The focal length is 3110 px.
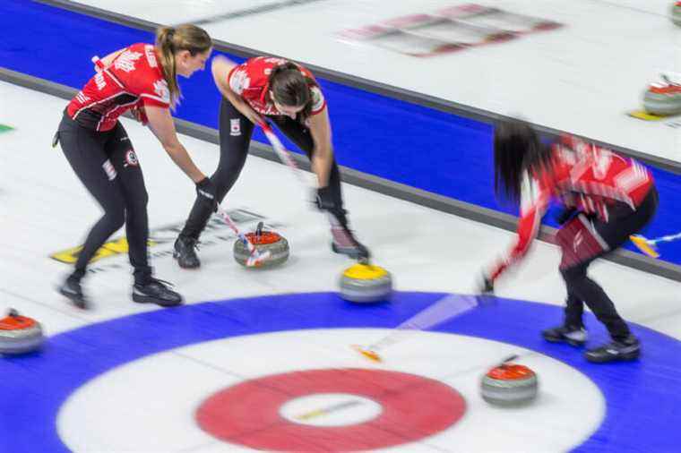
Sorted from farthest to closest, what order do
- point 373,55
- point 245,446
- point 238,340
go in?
point 373,55 > point 238,340 > point 245,446

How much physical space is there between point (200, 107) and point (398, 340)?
6.40m

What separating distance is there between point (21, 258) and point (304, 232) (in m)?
1.79

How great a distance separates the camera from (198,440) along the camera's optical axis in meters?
12.2

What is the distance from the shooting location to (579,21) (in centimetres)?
2261

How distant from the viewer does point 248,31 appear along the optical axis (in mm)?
21422

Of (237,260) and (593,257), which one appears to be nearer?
(593,257)

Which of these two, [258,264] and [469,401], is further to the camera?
[258,264]

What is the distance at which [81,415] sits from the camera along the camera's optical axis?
12.6 metres

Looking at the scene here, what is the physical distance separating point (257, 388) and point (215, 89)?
23.4 ft

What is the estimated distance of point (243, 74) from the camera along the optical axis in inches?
592

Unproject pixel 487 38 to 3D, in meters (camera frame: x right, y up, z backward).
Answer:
(1.03, 1.32, -21.69)

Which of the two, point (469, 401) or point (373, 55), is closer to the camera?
point (469, 401)

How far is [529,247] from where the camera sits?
12578mm

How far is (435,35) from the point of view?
71.3ft

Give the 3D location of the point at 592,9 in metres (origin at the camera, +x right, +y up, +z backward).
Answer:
(1.89, 1.63, -23.28)

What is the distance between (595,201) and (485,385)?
3.32 feet

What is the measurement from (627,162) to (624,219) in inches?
9.9

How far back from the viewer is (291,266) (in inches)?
635

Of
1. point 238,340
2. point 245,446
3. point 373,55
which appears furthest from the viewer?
point 373,55

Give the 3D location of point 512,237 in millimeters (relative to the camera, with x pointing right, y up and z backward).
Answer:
(946, -62, -17125)

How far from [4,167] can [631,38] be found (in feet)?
17.2

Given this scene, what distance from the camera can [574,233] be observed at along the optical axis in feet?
44.1
